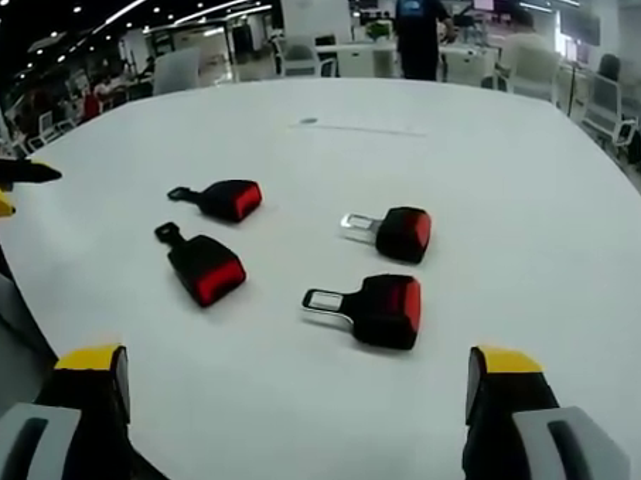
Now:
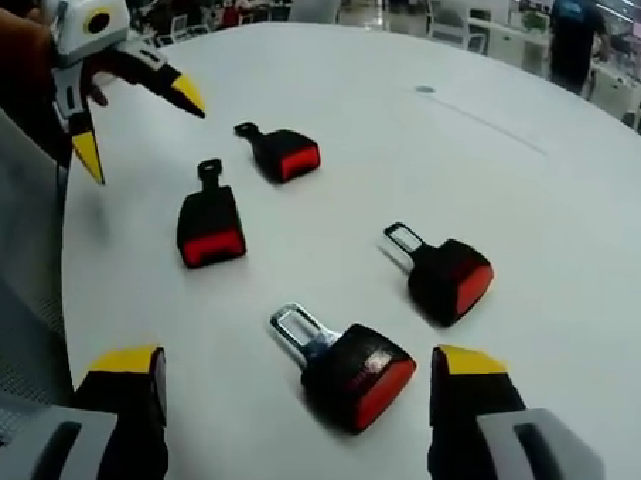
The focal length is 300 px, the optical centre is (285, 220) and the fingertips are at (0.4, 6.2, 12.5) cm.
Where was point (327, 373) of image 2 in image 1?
[369, 305]
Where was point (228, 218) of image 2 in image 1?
[222, 254]
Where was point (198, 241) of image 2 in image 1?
[208, 278]
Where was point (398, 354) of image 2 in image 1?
[405, 276]
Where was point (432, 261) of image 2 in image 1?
[387, 224]
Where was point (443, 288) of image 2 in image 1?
[402, 238]
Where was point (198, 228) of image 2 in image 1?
[202, 269]
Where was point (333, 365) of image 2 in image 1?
[370, 300]
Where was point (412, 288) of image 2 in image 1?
[380, 249]
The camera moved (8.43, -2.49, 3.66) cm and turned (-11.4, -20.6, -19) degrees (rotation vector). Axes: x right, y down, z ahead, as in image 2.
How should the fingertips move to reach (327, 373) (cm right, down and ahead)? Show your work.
Same point in image 1: (369, 305)
Lens distortion: significant, but it mostly cancels in the depth
With the camera's turn undone = (369, 305) rotated by (11.4, 20.6, 19) degrees = (466, 296)
Parallax in x = 466 - 327 = 139 px
Pixels from centre = 466 - 285 = 181 px
Depth = (focal length * move right - pixels from centre * move ahead) / parallax = (300 * 8.43 - 181 * 3.66) / 139 = (2529 - 662.46) / 139 = 1866.54 / 139 = 13.4 cm
Right of the camera ≈ 2.1 cm
Down from the camera ≈ 7.5 cm
From the fingertips = (right, down, depth) - fingertips = (2.1, 7.5, 13.4) - (0.4, 6.2, 12.5) = (1.7, 1.3, 0.9) cm
Would the fingertips close on that exact spot? maybe
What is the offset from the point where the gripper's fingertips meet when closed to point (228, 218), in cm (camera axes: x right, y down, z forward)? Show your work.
Same point in image 1: (222, 254)
Lens distortion: small
With the camera's turn undone = (222, 254) rotated by (11.4, 20.6, 19) degrees = (332, 190)
Parallax in x = 332 - 228 = 104 px
Pixels from centre = 332 - 285 = 47 px
Depth = (focal length * move right - pixels from centre * move ahead) / parallax = (300 * 8.43 - 47 * 3.66) / 104 = (2529 - 172.02) / 104 = 2356.98 / 104 = 22.7 cm
Right of the camera = (x - centre x) * depth / focal length = (228 - 285) * 22.7 / 300 = -4.3 cm
Down from the camera = (y - centre y) * depth / focal length = (218 - 220) * 22.7 / 300 = -0.2 cm
From the fingertips = (right, down, depth) - fingertips = (-4.3, -0.2, 22.7) - (0.4, 6.2, 12.5) = (-4.7, -6.4, 10.2) cm
Would the fingertips close on that exact spot? no
